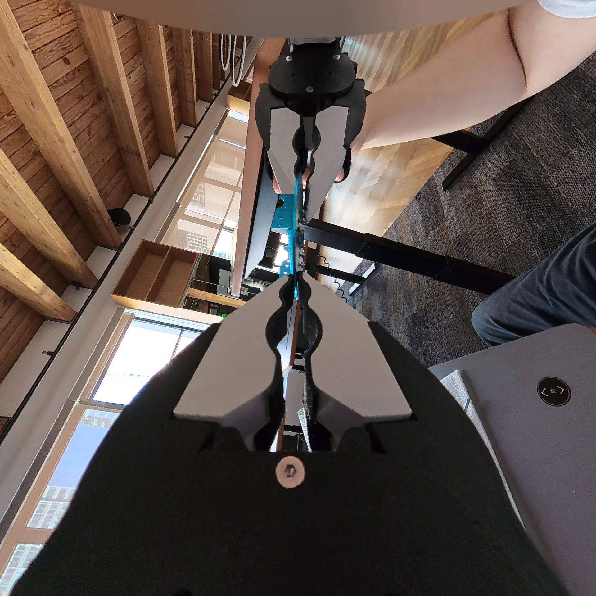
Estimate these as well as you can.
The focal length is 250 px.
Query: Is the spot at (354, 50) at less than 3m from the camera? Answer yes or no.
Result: No.
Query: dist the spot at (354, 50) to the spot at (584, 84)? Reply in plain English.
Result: The vector from the spot at (354, 50) to the spot at (584, 84) has a length of 5.62m.
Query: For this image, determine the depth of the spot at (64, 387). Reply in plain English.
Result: Judging by eye, the spot at (64, 387) is 2.84m from the camera.
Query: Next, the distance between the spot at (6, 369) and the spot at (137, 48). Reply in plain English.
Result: As the crow flies, the spot at (6, 369) to the spot at (137, 48) is 4.52m.
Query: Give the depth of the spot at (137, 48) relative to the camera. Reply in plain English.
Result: Relative to the camera, the spot at (137, 48) sits at a depth of 3.57m.
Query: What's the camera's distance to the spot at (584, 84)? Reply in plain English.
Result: Measured from the camera, the spot at (584, 84) is 1.01m away.
